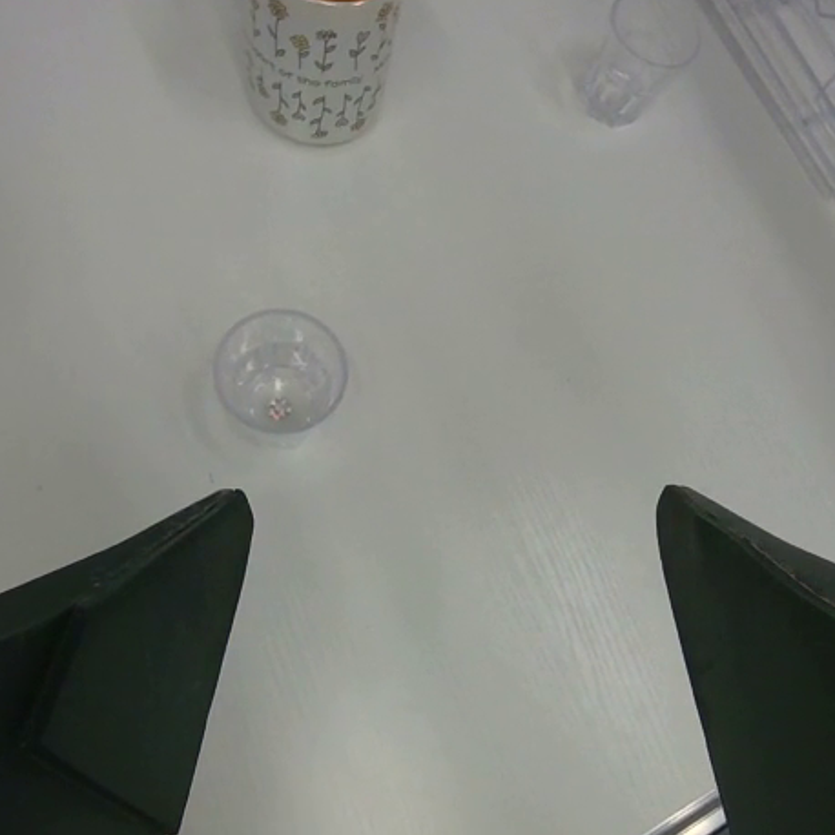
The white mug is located 0.322 meters from the end effector's fingertips.
